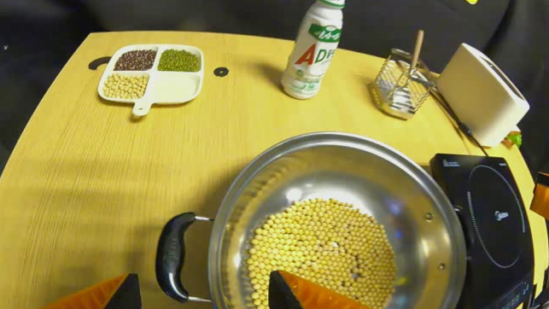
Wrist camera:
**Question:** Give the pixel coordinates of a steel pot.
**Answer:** (338, 243)

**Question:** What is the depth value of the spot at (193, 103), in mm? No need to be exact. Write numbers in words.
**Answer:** three hundred eighty-two millimetres

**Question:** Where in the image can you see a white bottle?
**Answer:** (313, 47)

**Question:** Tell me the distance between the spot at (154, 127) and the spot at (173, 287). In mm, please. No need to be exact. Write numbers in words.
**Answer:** two hundred forty-two millimetres

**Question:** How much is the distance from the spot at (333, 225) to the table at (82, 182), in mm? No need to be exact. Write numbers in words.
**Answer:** two hundred ninety-nine millimetres

